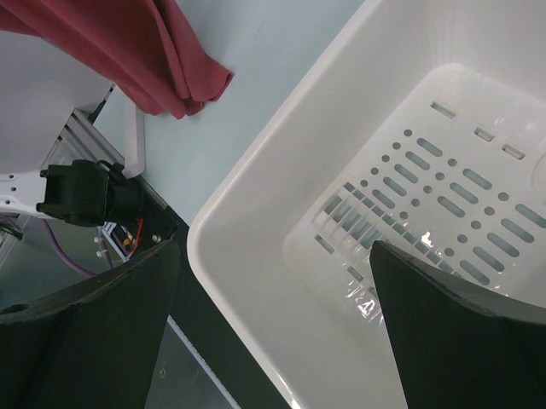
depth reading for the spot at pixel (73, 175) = 45 cm
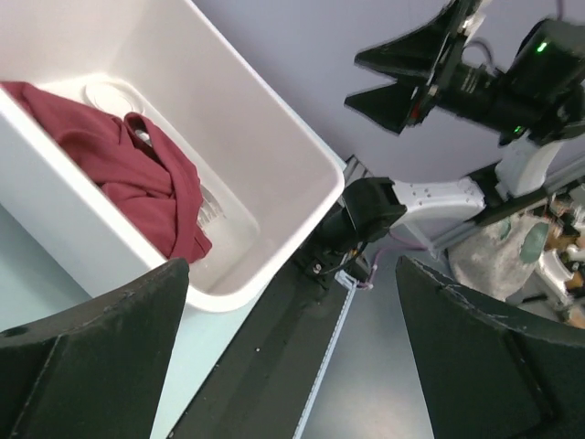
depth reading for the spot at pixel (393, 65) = 36 cm
